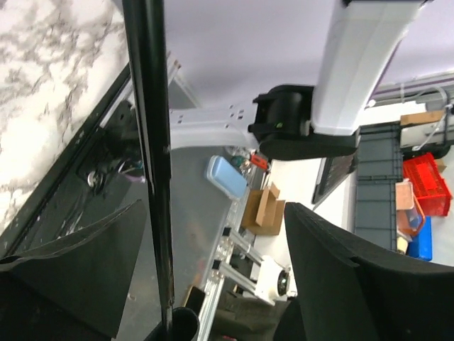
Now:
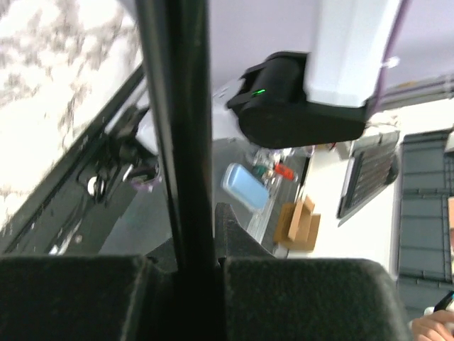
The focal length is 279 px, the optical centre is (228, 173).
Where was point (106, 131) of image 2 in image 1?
[102, 126]
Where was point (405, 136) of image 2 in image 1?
[360, 127]
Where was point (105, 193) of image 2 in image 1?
[103, 185]
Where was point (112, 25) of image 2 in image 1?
[103, 22]
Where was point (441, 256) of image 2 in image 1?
[389, 234]
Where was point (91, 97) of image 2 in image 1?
[86, 93]
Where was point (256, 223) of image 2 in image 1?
[235, 209]
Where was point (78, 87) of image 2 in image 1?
[74, 83]
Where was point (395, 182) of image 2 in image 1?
[354, 171]
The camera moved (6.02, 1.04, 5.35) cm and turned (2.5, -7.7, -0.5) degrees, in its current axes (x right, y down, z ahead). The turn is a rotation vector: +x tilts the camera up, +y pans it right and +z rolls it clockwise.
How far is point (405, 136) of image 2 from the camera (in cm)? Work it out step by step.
In image 1: (360, 127)
Lens distortion: small
Corrected for the turn = (360, 127) rotated by (-2.5, 7.7, 0.5) degrees = (409, 138)
Shift in x = 409 - 405 = 4 px, too small to triangulate
Estimated depth ≈ 241.0 cm
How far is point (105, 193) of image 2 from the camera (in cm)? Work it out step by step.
In image 1: (103, 185)
Lens distortion: small
Corrected for the turn = (103, 185) rotated by (-2.5, 7.7, 0.5) degrees = (145, 195)
Shift in x = 145 - 105 = 40 px
Pixels from centre = 145 - 228 = -83 px
Depth = (focal length × move right - pixels from centre × move ahead) / shift = (279 × 6.02 - (-83) × 5.35) / 40 = (1679.58 - (-444.05)) / 40 = 2123.63 / 40 = 53.1 cm
